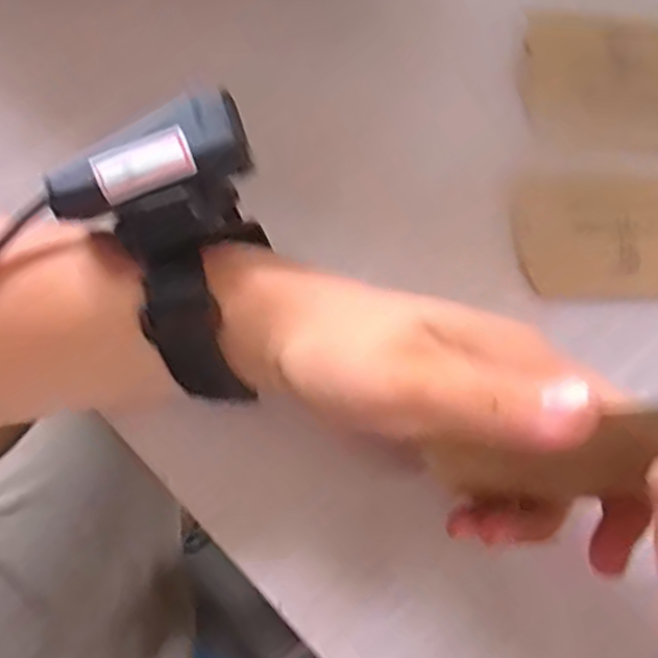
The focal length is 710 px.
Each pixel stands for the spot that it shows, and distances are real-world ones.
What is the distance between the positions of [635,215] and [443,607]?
197 mm

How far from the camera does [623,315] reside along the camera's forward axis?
0.316 metres

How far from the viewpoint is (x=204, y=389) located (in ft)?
0.896

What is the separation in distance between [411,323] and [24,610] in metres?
0.366

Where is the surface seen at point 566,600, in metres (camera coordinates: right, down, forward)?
(0.097, 0.110, 0.283)

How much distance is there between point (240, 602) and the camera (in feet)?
2.337

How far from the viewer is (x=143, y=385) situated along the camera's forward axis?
11.43 inches

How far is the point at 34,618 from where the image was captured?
0.456 meters

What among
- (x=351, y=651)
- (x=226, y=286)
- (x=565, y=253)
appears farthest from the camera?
(x=565, y=253)

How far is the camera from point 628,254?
324mm

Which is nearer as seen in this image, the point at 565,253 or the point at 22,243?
the point at 22,243

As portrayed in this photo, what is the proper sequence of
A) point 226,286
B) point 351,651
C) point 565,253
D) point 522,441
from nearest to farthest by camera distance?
point 522,441, point 226,286, point 351,651, point 565,253

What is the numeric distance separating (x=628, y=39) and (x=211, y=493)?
0.975 ft

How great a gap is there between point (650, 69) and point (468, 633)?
0.919 ft

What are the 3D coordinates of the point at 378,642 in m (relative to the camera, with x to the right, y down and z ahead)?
(0.020, 0.127, 0.283)

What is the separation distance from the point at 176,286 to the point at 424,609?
0.536ft

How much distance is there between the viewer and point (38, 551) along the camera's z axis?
1.538ft

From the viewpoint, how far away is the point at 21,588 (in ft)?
1.513

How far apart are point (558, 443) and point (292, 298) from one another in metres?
0.104

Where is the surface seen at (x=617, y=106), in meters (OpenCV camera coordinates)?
(0.146, -0.112, 0.356)

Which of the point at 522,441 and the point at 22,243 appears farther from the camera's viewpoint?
the point at 22,243

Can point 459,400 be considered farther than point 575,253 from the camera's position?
No

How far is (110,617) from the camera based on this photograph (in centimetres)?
47.5
